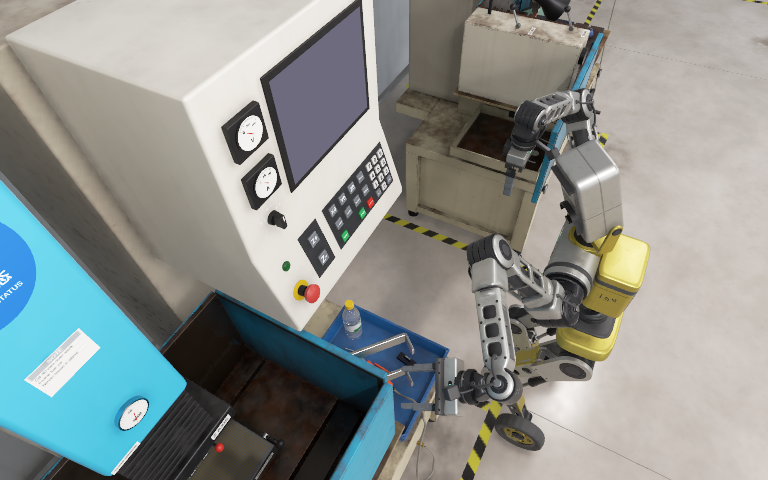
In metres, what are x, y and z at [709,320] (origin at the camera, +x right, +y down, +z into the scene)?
(1.672, 0.414, 2.412)

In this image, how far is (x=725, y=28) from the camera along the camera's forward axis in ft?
13.814

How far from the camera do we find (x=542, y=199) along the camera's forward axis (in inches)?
117.47

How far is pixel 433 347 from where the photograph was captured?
170.6cm

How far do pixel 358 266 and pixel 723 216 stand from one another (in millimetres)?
2226

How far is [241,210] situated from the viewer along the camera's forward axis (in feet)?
2.365

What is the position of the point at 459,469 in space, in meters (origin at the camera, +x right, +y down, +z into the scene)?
(0.324, 0.985, 2.014)

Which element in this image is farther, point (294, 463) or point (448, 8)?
point (448, 8)

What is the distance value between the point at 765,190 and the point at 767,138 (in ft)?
1.850

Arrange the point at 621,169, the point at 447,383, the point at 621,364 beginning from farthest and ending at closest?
1. the point at 621,169
2. the point at 621,364
3. the point at 447,383

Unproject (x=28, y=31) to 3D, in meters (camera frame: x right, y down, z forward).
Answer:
(-0.507, -0.297, 0.669)

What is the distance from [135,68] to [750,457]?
2611mm

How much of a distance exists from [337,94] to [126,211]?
1.604ft

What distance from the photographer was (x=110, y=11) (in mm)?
700

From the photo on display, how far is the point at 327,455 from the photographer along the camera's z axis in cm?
122.1

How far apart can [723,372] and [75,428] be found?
2.626 metres

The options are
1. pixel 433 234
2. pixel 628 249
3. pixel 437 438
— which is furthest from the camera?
pixel 433 234

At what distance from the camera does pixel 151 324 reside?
147.5 cm

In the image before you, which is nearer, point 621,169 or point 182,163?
point 182,163

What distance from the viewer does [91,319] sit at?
0.552 meters

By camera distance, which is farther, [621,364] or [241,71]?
[621,364]

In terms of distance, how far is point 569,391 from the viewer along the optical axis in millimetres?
2208

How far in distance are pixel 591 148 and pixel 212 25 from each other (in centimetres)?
81.2
